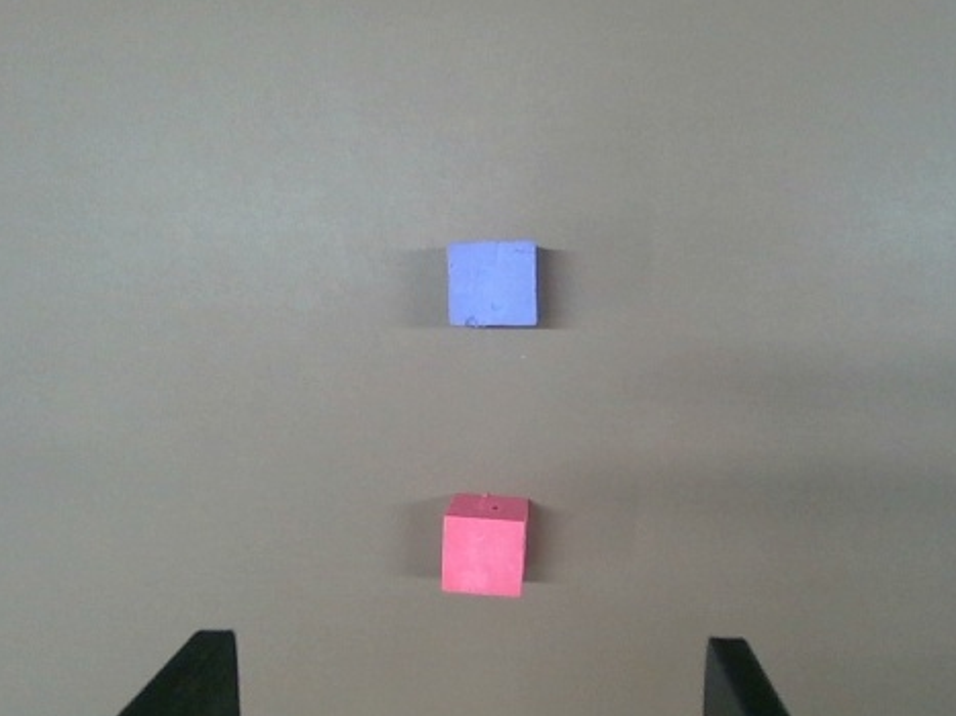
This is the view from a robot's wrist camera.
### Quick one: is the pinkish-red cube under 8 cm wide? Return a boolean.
true

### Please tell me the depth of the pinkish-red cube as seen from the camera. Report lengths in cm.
58.7

